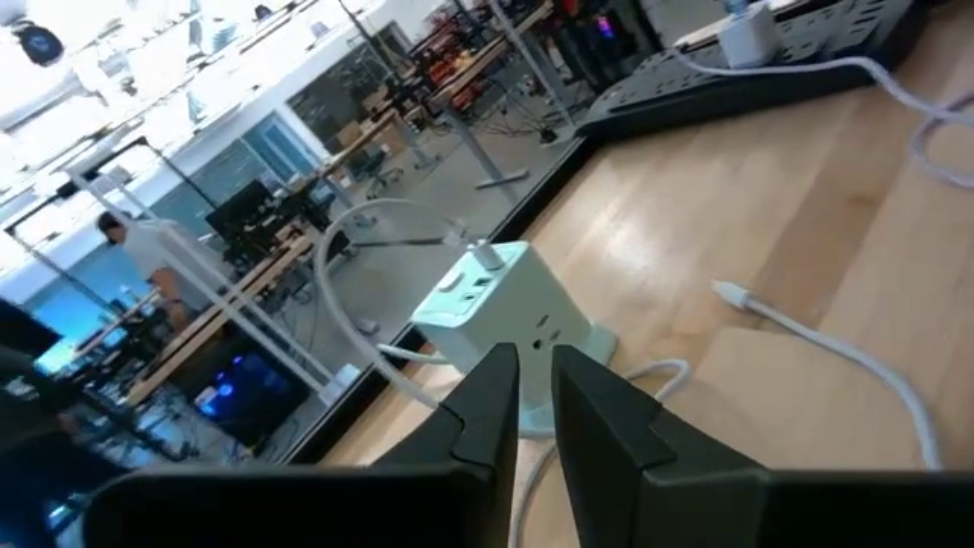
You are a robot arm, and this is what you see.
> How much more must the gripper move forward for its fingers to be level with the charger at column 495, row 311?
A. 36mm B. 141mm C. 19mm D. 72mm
B
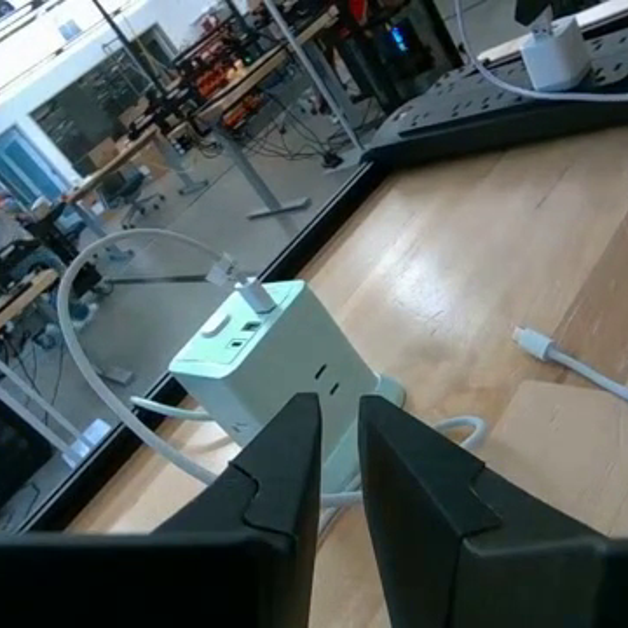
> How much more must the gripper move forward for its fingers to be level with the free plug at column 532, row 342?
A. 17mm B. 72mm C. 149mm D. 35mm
C
